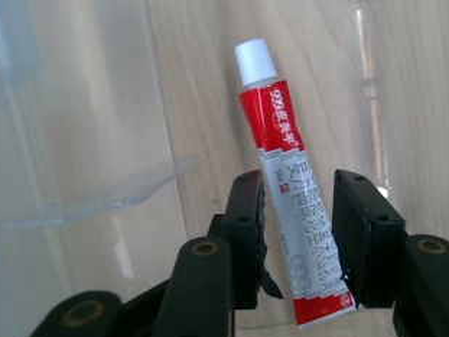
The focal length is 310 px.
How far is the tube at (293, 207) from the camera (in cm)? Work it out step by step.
True size ≈ 13.2 cm
Edge pixels: (243, 44), (327, 319)
Apparent size = √((327 − 243)² + (319 − 44)²) = 288 px
Distance from the camera = focal length × true size ÷ apparent size = 310 × 13.2 ÷ 288 = 14.2 cm
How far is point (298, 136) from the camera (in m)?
0.129
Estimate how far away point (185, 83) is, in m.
0.143
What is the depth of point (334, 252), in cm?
14.4
